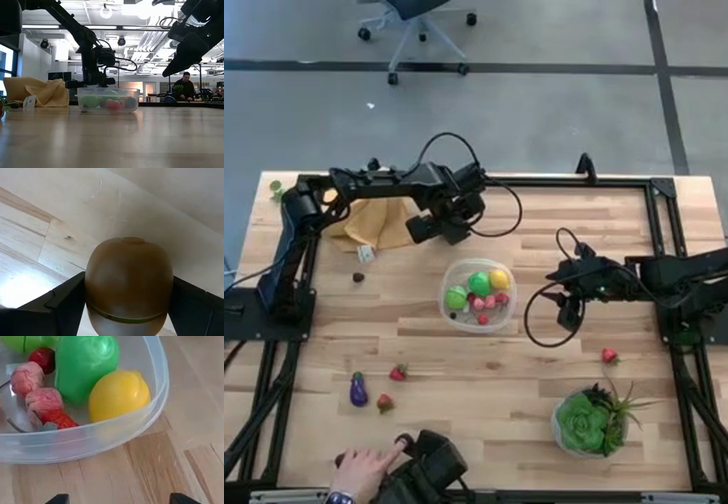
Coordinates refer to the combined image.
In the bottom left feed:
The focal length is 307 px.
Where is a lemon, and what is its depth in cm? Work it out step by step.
Location: (118, 395)
Edge pixels: (88, 403), (146, 383)
Size in the image = √((146 - 88)² + (403 - 383)²) = 61 px
Actual size ≈ 4.5 cm
Distance = focal length × actual size / size in the image = 307 × 4.5 / 61 = 22.6 cm
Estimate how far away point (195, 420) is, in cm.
25.5
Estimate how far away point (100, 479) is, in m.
0.224
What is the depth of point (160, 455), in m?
0.236
